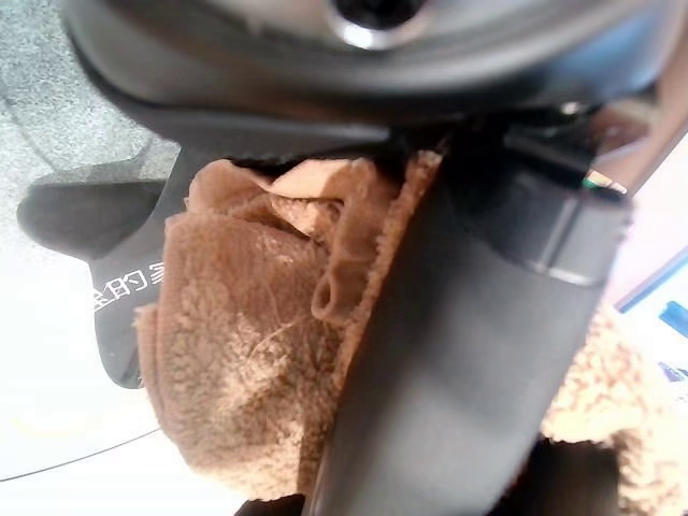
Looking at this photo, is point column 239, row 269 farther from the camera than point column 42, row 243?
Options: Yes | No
No
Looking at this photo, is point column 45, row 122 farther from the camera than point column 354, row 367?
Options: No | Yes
Yes
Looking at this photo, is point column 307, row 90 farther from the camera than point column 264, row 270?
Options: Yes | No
No
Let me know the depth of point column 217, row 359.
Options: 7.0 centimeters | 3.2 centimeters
7.0 centimeters
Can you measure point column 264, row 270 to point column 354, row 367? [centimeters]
2.8 centimeters
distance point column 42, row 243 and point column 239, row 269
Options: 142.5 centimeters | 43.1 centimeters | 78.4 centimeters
43.1 centimeters
